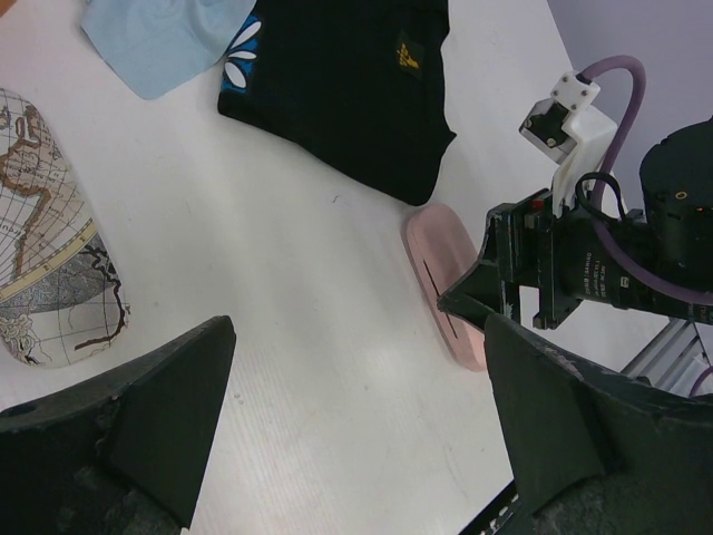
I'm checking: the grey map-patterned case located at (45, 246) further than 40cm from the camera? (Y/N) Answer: N
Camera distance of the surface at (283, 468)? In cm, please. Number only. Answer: 30.0
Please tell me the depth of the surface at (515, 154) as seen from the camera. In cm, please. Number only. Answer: 52.9
